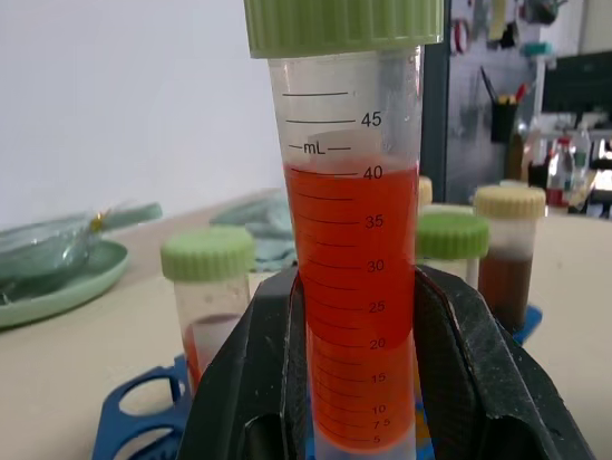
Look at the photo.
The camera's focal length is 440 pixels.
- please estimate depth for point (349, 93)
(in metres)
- 0.075 metres
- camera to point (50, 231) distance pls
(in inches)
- 16.1 inches
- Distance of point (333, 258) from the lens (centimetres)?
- 8.6 centimetres
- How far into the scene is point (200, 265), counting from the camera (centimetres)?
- 15.6 centimetres
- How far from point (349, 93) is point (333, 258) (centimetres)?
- 3.1 centimetres
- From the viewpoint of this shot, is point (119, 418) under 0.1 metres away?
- no
